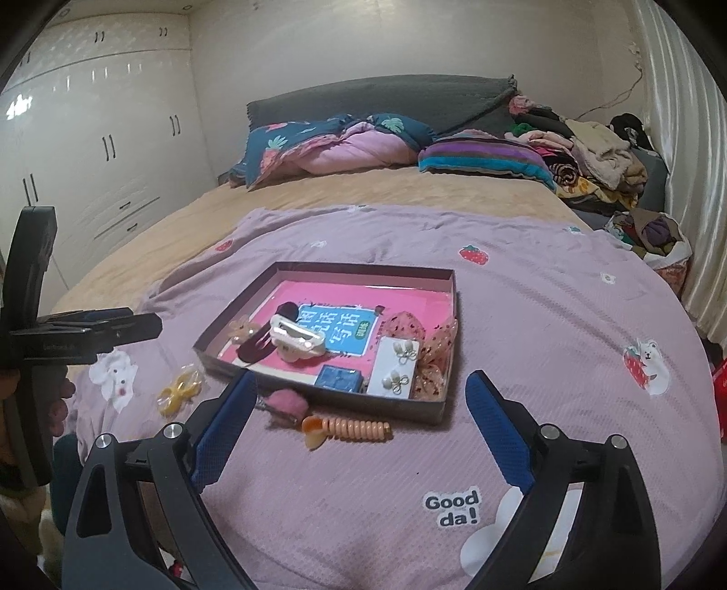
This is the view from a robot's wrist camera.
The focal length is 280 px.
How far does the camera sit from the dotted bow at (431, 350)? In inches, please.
11 inches
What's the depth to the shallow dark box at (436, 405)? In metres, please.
0.22 metres
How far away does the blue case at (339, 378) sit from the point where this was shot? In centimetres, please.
27 centimetres
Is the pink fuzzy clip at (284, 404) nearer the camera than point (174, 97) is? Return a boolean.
true
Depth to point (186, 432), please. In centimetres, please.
7 centimetres
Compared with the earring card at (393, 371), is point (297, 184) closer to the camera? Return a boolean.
false
